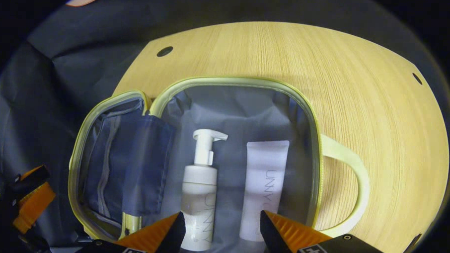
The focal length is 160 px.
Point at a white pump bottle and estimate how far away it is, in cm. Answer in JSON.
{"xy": [199, 173], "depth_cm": 19.9}
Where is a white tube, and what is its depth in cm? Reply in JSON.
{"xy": [266, 152], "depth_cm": 21.4}
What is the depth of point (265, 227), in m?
0.125
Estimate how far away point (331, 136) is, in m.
0.222
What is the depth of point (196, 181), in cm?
19.5
